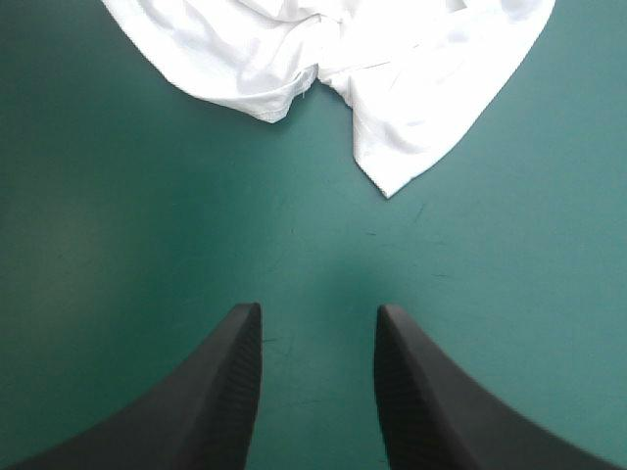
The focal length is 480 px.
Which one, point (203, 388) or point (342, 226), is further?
point (342, 226)

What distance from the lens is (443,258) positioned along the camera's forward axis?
0.32 m

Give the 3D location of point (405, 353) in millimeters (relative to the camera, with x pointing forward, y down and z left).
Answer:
(93, 27, -18)

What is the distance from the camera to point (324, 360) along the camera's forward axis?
320 millimetres

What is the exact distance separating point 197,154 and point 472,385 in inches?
11.49

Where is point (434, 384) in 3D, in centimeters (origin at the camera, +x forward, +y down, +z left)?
(8.3, 2.9, -2.1)

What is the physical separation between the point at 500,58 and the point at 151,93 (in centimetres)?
24.5

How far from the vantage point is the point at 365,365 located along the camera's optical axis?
1.039 feet

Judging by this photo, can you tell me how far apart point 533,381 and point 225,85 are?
0.933 ft

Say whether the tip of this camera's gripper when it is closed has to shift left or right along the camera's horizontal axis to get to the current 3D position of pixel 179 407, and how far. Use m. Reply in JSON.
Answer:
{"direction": "left", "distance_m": 0.022}

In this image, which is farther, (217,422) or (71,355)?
(71,355)

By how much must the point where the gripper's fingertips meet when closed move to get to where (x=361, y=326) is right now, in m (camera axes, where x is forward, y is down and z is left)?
(0.198, 0.043, -0.031)

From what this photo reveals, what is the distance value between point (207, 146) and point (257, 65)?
0.223 ft

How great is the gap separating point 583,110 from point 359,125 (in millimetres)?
147

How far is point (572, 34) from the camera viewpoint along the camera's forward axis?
0.33 metres

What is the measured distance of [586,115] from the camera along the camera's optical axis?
0.32 meters

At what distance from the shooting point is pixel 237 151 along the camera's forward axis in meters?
0.34

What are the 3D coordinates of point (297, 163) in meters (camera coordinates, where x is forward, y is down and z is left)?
(0.334, -0.034, 0.010)

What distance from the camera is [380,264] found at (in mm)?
323

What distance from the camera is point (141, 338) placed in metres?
0.33

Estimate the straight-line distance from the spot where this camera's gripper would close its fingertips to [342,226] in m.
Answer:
0.21

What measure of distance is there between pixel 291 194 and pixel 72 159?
0.531 ft

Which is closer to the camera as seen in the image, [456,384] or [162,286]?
[456,384]

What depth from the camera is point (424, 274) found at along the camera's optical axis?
318 millimetres

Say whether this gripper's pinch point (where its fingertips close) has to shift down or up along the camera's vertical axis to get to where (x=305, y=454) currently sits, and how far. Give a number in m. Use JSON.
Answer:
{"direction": "down", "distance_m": 0.124}
